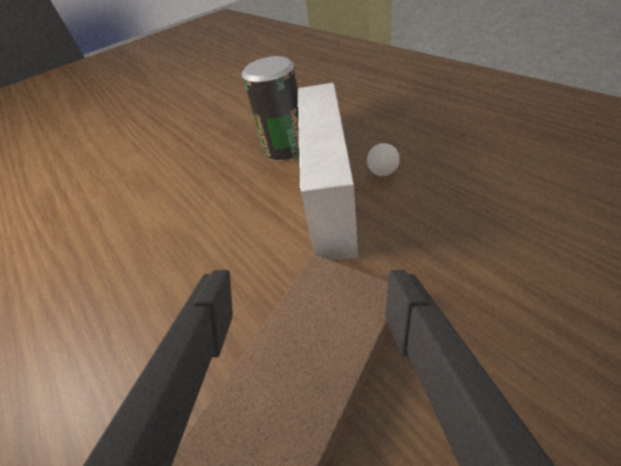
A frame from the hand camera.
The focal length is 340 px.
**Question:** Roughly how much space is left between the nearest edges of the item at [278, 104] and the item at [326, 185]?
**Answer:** 0.9 cm

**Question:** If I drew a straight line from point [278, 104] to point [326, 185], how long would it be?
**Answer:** 19.3 cm

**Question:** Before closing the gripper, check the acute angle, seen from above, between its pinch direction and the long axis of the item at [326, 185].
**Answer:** 89°

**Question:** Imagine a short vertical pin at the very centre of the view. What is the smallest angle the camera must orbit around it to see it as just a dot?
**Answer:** 44°

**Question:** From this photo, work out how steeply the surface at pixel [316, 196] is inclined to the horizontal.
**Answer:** 90°

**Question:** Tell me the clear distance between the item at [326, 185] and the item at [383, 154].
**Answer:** 3.0 cm

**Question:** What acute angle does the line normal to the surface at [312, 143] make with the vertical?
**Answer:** 0°

